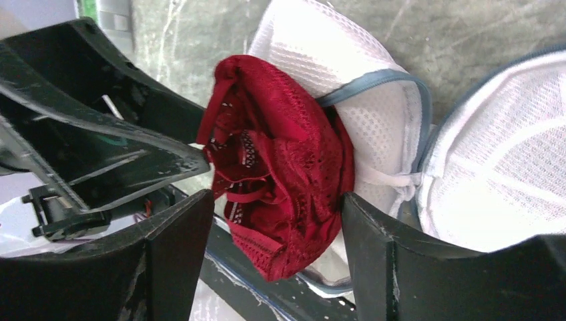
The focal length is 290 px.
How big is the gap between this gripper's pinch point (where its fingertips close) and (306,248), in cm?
3.7

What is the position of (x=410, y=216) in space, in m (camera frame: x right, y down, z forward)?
(0.089, 0.041, 0.209)

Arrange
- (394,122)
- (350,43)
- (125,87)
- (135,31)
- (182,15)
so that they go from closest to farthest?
(350,43) → (394,122) → (125,87) → (182,15) → (135,31)

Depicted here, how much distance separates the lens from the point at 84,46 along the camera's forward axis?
18.7 centimetres

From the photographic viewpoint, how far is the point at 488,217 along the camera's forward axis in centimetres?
17.8

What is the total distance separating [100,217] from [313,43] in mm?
415

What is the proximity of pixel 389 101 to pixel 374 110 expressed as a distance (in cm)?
1.1

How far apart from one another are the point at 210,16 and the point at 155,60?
0.14m

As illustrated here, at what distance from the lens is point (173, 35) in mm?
368

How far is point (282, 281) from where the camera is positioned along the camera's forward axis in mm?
314

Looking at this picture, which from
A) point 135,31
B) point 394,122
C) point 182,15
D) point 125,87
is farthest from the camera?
point 135,31

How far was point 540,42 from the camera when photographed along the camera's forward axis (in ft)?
0.49

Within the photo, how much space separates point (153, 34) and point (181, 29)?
7.6cm

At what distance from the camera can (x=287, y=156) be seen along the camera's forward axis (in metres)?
0.15

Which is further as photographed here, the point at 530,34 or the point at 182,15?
the point at 182,15

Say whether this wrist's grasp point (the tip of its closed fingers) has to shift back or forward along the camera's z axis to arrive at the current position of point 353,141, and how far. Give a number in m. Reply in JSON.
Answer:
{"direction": "forward", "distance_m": 0.025}

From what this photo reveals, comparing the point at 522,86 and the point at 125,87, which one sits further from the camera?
the point at 125,87

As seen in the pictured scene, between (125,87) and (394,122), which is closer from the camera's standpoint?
(394,122)

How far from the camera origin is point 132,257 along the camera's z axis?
7.2 cm

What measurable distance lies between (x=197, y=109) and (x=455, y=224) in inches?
7.61

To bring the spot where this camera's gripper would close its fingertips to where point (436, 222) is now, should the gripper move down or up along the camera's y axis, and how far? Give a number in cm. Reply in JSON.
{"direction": "down", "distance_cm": 2.4}

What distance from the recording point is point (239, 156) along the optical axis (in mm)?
192

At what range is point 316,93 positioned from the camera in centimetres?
15.4

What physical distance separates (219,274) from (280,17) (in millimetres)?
340

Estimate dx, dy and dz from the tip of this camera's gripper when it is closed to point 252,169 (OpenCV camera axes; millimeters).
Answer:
(-17, -12, 39)

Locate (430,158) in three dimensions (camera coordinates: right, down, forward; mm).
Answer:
(90, 0, 183)

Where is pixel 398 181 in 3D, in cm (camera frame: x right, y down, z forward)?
(7.0, 1.4, 18.3)
